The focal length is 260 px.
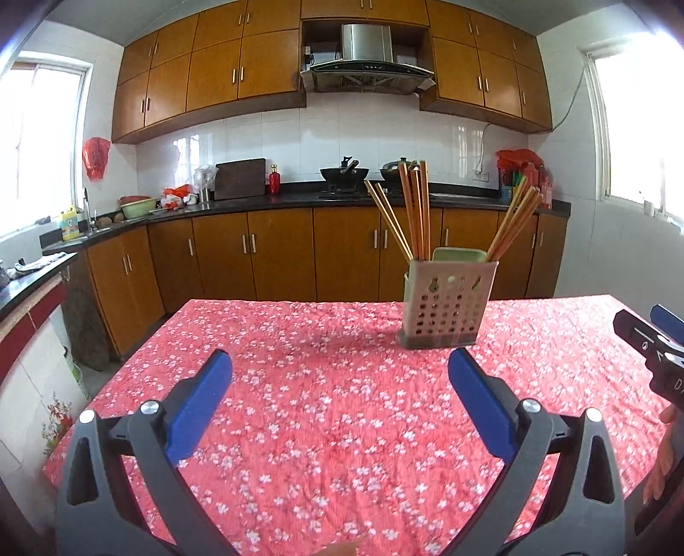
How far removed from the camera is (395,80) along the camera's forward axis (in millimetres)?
1407

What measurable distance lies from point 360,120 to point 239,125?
3.158ft

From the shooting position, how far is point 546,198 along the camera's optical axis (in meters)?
1.486

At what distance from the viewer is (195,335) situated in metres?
0.416

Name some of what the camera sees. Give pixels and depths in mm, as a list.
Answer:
- red flowered tablecloth (325, 428): 256 mm
- perforated utensil holder (447, 306): 365 mm

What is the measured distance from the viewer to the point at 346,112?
67.97 inches

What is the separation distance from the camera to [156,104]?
1267mm

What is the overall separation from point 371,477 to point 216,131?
232.1 cm

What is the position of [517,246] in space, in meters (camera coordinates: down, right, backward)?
(-0.230, 1.230, -1.534)

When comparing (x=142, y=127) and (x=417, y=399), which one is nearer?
(x=417, y=399)

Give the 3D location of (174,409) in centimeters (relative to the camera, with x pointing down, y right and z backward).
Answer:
(4.2, -5.3, -6.4)

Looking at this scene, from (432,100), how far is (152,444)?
2.060m

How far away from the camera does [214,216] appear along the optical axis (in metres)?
1.412

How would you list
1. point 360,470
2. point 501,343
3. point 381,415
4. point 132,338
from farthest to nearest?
point 132,338 > point 501,343 > point 381,415 > point 360,470

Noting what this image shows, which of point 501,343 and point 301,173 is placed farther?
point 301,173

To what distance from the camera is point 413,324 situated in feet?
1.239

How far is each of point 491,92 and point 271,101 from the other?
1.602 meters

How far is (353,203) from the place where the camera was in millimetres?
1426
